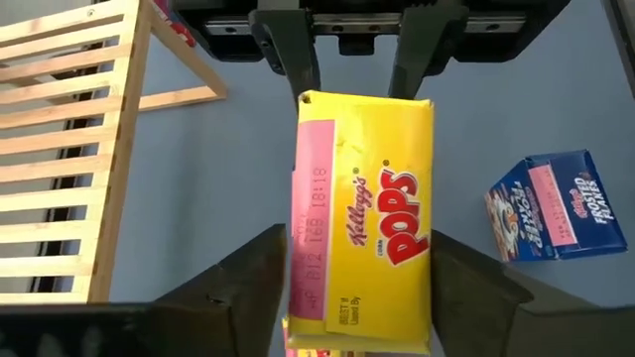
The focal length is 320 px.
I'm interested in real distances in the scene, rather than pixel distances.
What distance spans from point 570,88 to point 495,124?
0.087 meters

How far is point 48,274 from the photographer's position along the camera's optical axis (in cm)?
24.1

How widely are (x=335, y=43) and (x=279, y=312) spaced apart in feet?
1.152

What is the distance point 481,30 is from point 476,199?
21.7 centimetres

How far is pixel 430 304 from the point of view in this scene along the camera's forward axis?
88 millimetres

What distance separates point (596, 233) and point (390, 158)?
197 millimetres

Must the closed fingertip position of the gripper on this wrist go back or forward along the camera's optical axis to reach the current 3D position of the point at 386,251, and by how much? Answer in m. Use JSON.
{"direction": "back", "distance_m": 0.023}

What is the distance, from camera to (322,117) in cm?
9.3

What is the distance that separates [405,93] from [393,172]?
8.0cm

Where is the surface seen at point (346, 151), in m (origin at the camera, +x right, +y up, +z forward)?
(0.007, 0.009, 0.091)

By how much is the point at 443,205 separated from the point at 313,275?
0.293 m

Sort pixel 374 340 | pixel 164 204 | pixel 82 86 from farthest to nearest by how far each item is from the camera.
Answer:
pixel 164 204
pixel 82 86
pixel 374 340

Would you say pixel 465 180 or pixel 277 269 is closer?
pixel 277 269

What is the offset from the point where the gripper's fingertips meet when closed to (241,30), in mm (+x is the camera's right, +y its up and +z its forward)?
(-54, 103, 67)

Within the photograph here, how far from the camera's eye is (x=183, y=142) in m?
0.456

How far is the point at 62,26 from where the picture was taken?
0.316 m

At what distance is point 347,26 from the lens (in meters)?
0.166

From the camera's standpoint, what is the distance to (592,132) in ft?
1.089

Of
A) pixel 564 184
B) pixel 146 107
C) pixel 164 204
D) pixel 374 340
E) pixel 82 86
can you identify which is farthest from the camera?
pixel 146 107

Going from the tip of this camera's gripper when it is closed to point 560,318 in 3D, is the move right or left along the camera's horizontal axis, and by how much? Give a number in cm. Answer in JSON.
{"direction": "right", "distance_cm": 2.5}

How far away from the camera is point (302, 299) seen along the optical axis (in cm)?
8.8

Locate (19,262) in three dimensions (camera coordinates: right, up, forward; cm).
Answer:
(-23.7, -6.3, 25.0)

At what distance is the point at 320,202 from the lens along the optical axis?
90mm

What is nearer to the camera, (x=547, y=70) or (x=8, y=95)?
(x=8, y=95)

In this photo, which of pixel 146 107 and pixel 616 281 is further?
pixel 146 107

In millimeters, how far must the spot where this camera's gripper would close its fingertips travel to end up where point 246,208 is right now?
313

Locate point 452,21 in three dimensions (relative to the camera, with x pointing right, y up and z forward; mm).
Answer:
(59, 71, 141)
